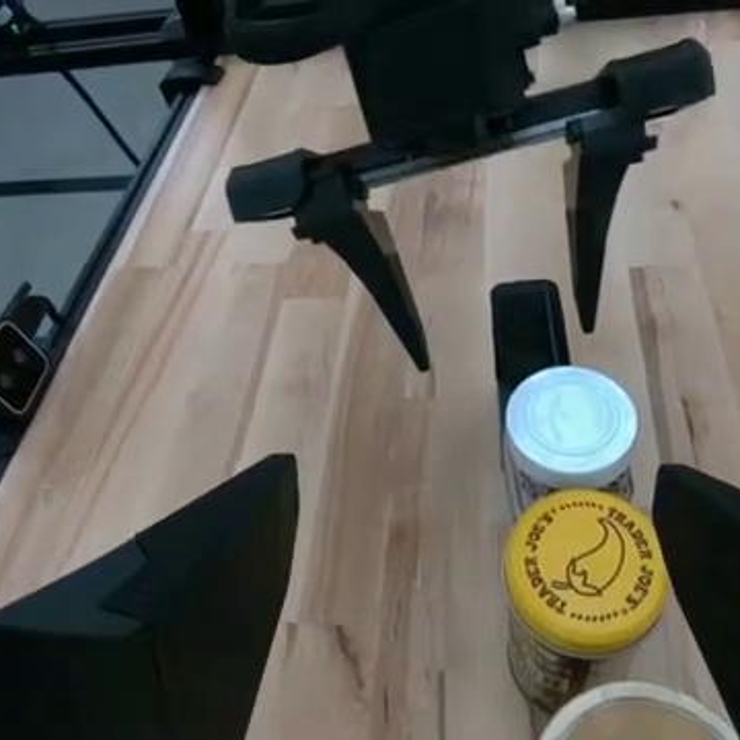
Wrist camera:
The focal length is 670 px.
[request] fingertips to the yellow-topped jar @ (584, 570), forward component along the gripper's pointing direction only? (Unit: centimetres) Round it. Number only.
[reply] 7
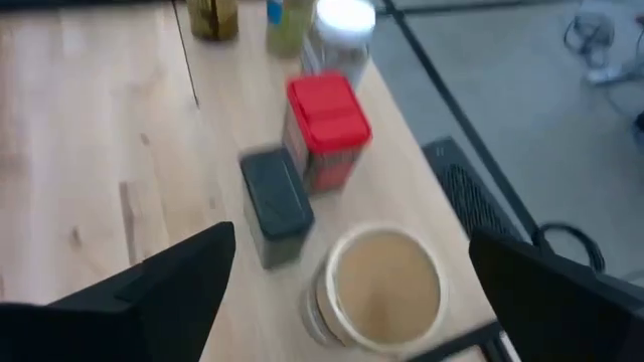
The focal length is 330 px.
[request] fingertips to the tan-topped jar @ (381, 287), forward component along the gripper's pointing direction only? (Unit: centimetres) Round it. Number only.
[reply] 3
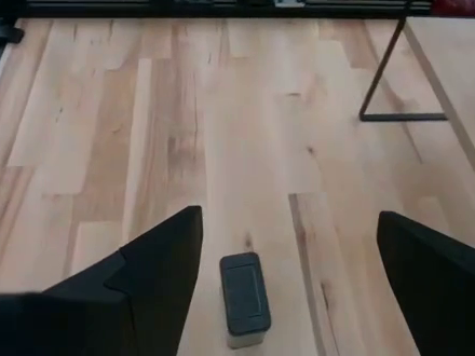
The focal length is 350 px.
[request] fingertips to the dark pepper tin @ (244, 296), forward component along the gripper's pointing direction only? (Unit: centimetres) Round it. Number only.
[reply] 11
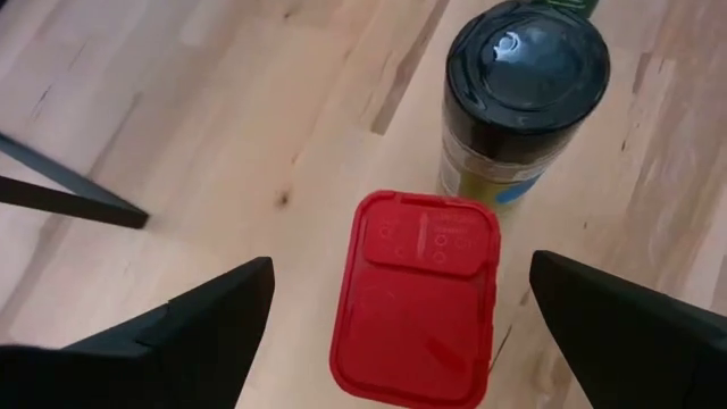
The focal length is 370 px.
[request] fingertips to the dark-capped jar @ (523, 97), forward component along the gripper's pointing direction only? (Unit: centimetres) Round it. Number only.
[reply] 1
